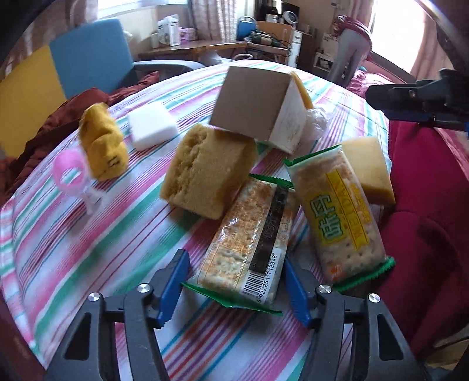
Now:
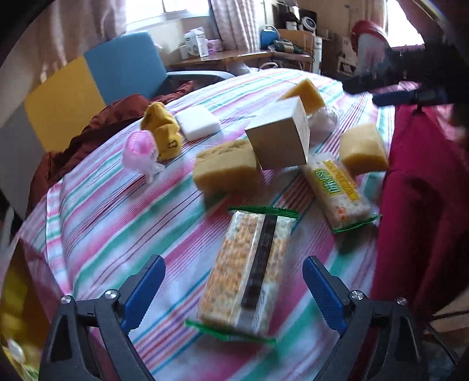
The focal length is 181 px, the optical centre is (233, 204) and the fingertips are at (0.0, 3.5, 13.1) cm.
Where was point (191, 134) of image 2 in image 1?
[141, 142]
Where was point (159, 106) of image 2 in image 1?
[97, 110]
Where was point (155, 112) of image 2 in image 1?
[92, 119]
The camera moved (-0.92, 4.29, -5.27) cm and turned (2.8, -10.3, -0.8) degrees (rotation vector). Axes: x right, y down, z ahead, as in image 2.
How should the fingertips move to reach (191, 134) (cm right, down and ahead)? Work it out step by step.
Match in image 1: (141, 142)
Lens distortion: large, but it mostly cancels out here
Corrected for the turn = (141, 142) rotated by (-2.8, 10.3, 0.8) degrees = (181, 155)
Shift in y = 155 - 134 = 21 px
Pixels from centre = 155 - 204 = -49 px
Depth = (focal length * move down - pixels from centre * move ahead) / shift = (181 * 4.29 - (-49) * (-5.27)) / 21 = (776.49 - 258.23) / 21 = 518.26 / 21 = 24.7 cm
Right of the camera: about -6.2 cm
Down from the camera: about -10.4 cm
From the fingertips = (right, down, depth) - fingertips = (-6.2, -10.4, 24.7) - (0.0, 3.5, 13.1) = (-6.2, -13.9, 11.6) cm
Would the fingertips close on that exact spot? no
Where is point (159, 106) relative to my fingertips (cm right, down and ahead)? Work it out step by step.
Match in image 1: (97, 110)
Lens distortion: too large to triangulate
Depth: about 20.0 cm
Right of the camera: about -9.9 cm
Down from the camera: about -13.2 cm
From the fingertips = (right, down, depth) - fingertips = (-9.9, -13.2, 20.0) - (0.0, 3.5, 13.1) = (-9.9, -16.7, 6.9) cm
Would the fingertips close on that exact spot? no
